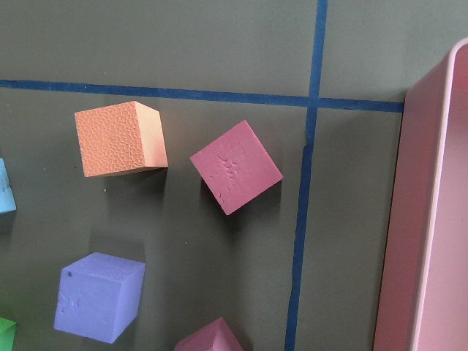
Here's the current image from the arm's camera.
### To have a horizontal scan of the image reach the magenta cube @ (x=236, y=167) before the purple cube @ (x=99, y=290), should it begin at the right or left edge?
right

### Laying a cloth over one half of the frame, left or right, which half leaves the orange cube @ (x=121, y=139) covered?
left

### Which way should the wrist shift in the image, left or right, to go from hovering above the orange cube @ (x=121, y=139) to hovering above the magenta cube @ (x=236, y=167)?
right

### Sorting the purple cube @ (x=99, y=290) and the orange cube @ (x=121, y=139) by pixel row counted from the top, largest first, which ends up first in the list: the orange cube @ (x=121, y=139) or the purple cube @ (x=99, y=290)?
the purple cube

